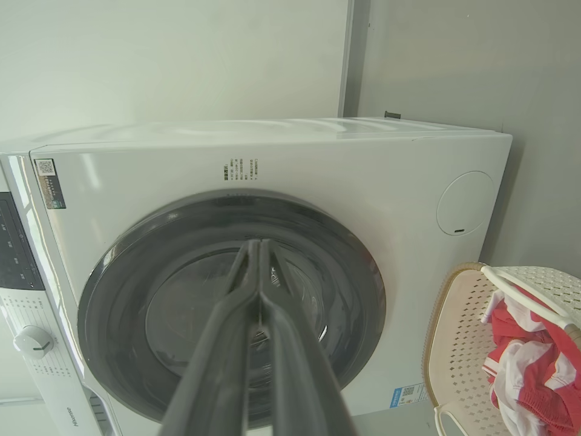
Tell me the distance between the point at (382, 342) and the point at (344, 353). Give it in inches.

Approx. 3.6 in.

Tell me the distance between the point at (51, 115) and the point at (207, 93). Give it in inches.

Approx. 20.7 in.

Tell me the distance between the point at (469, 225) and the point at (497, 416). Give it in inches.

Approx. 12.6 in.

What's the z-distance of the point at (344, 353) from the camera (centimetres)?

Approx. 53.7 cm.

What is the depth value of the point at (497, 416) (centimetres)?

Approx. 47.5 cm.

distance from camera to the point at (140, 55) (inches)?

Approx. 37.2 in.

